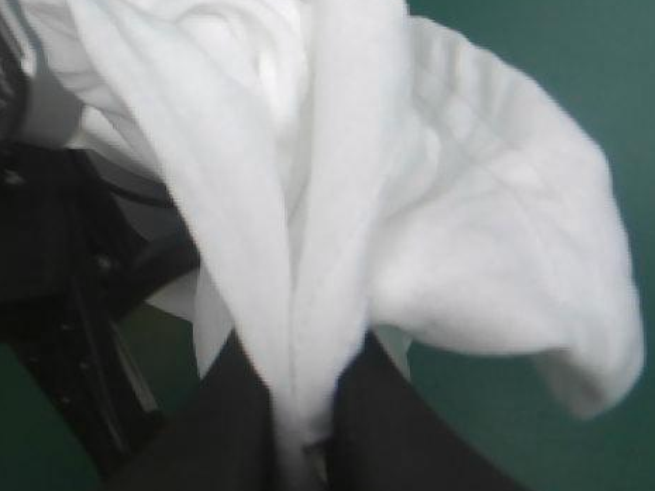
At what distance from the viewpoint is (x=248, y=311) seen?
0.337 feet

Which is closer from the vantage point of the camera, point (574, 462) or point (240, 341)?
point (240, 341)

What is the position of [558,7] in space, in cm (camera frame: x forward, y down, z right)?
(25.1, -8.6, 8.3)

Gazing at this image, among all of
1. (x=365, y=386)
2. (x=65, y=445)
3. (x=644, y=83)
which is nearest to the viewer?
(x=365, y=386)

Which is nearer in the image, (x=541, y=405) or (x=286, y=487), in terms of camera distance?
(x=286, y=487)

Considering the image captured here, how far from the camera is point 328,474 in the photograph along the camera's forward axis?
0.10m

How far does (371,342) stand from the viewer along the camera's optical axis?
0.11 m

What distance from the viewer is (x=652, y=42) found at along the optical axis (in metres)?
0.24

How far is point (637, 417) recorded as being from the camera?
0.812 ft

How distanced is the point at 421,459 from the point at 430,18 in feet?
0.73

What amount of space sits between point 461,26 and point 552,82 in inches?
1.58

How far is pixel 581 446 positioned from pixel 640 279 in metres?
0.06

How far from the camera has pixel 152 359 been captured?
313mm

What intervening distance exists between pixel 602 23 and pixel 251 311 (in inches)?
7.86

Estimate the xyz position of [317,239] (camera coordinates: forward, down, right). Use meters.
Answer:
(0.103, -0.001, -0.001)

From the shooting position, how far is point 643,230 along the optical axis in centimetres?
24.5

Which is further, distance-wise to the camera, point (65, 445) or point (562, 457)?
point (65, 445)

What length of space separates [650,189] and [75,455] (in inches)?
10.47

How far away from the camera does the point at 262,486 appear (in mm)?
83

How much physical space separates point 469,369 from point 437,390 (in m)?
0.01

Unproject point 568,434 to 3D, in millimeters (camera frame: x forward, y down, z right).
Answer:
(255, 64, 83)

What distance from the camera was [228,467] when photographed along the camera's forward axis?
75 mm

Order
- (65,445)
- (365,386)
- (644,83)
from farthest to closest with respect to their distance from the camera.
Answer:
(65,445)
(644,83)
(365,386)
